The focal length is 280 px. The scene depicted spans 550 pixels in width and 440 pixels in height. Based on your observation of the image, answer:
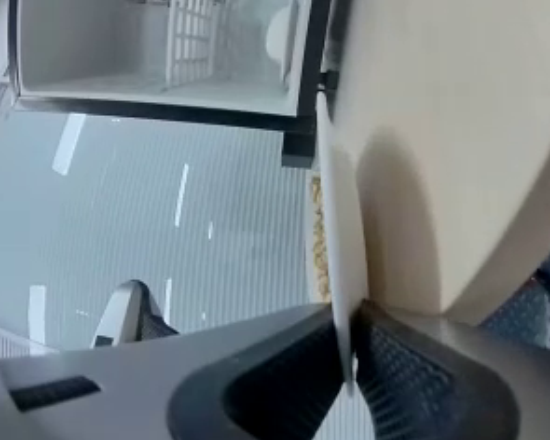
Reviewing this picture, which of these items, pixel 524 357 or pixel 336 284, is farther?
pixel 336 284

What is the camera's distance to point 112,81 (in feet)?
1.382

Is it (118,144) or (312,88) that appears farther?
(118,144)

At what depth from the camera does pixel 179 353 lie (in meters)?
0.077

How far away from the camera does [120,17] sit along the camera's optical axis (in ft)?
1.516

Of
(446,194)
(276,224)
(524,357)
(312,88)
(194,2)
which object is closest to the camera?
(524,357)

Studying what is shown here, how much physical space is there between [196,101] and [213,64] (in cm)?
21.6

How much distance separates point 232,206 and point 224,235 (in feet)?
0.357

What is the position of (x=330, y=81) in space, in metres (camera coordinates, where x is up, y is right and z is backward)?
(0.177, 0.065, -0.327)

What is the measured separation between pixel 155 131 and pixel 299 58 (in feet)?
3.174

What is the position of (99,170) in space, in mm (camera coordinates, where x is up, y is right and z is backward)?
(171, -708, -1098)

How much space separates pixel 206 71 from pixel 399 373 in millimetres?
526

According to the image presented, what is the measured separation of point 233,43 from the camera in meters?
0.475

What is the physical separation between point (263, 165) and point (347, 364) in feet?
3.270

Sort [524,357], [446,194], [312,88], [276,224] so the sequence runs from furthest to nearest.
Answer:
1. [276,224]
2. [312,88]
3. [446,194]
4. [524,357]

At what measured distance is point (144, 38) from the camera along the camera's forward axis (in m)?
0.481

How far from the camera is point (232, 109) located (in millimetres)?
339

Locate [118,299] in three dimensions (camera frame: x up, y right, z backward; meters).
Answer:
(-0.076, -0.149, -0.268)

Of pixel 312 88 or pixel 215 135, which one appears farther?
pixel 215 135

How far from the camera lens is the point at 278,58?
38.2 cm

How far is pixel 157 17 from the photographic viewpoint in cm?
45.8

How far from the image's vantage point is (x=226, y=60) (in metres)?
0.493

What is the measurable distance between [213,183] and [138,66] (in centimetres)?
58.3
